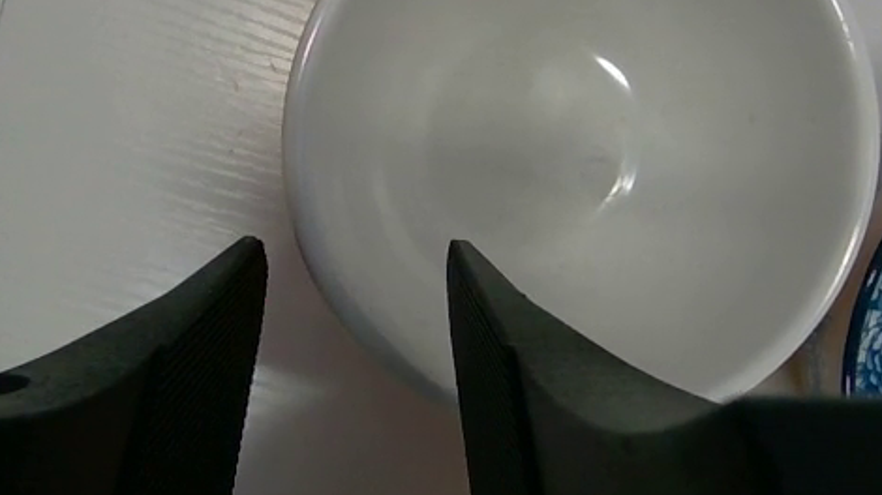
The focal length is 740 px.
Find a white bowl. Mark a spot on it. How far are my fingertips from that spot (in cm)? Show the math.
Where the fingertips would meet: at (352, 255), depth ≈ 14.9 cm
White bowl: at (582, 64), depth ≈ 19.7 cm
Ahead = object depth - fingertip depth = 19.7 - 14.9 = 4.8 cm
Right of the fingertips ≈ 6.0 cm
Down from the fingertips ≈ -4.5 cm
Total distance = √(ahead² + right² + down²) = √(4.8² + 6.0² + (-4.5)²) = 8.9 cm
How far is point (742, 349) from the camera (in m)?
0.15
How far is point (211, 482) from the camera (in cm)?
10.6
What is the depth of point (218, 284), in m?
0.11
